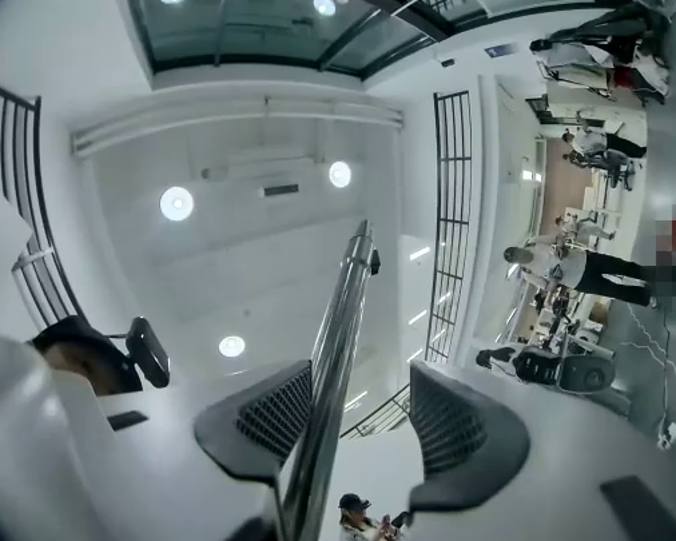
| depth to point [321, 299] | 19.5 ft |
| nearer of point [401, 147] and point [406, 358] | point [401, 147] |
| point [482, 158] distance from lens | 9.2 ft |
